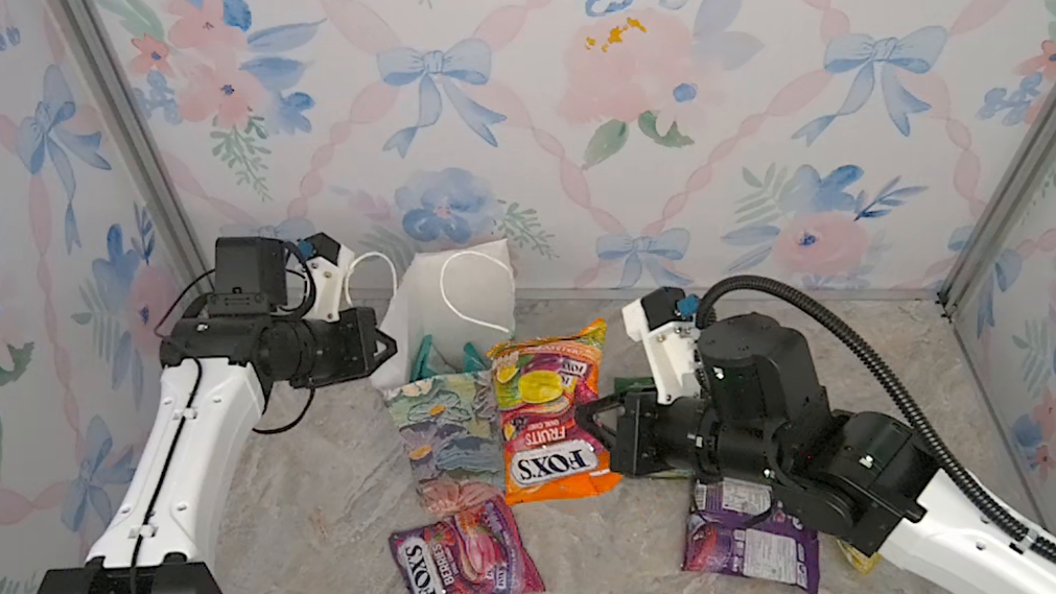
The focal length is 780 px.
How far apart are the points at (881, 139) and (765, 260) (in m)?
0.246
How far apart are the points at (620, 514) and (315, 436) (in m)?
0.426
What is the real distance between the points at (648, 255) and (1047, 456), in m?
0.617
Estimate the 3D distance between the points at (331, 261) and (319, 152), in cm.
36.9
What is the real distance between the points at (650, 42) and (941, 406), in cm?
64.0
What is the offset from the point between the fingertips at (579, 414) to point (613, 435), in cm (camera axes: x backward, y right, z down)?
2.5, 2.8, 1.7
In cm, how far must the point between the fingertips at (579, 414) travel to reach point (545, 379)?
4.7
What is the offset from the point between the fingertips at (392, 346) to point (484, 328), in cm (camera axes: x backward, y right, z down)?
1.7, 10.2, -1.8
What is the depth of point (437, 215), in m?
1.157
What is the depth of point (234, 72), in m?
0.980
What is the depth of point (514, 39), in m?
0.961
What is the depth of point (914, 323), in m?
1.207
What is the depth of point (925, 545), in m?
0.471
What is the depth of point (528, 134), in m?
1.061
